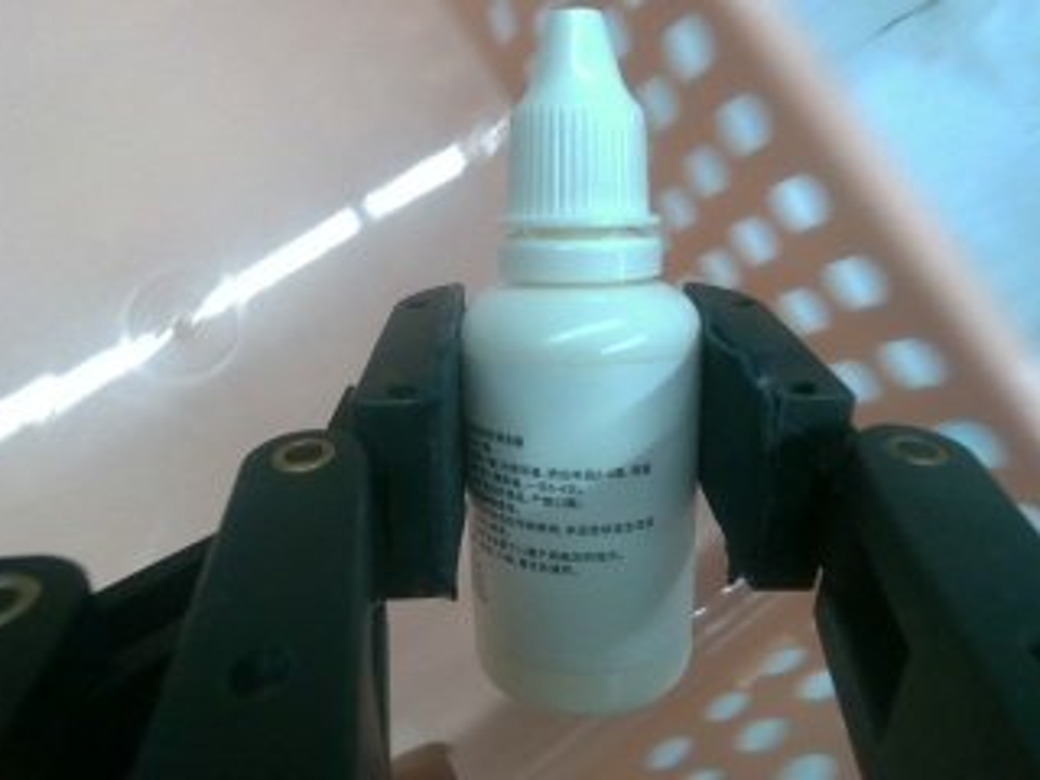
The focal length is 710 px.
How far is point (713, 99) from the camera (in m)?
0.113
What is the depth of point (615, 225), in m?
0.095
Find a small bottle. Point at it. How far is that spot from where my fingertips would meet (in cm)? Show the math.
Where the fingertips would meet: pixel (568, 360), depth ≈ 10.8 cm
Small bottle: pixel (580, 333), depth ≈ 9.3 cm
Forward = object depth − fingertip depth = 9.3 − 10.8 = -1.5 cm
Right of the fingertips ≈ 0.1 cm
Down from the fingertips ≈ -0.3 cm
Distance = √(forward² + right² + down²) = √((-1.5)² + 0.1² + (-0.3)²) = 1.5 cm
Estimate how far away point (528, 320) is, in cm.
9.5
